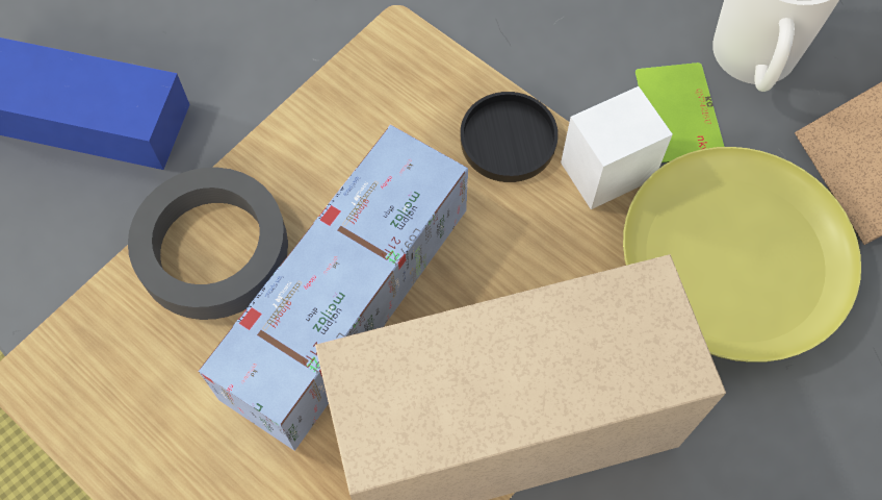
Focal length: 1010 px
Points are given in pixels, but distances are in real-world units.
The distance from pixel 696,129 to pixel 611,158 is 0.122 m.
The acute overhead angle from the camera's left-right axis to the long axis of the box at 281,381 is 57°.
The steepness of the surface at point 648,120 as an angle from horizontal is 0°.
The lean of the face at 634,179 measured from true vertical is 0°.
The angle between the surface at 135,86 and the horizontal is 0°.
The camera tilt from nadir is 25°.
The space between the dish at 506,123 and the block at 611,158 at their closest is 0.007 m.
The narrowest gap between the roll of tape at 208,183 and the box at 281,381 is 0.019 m.
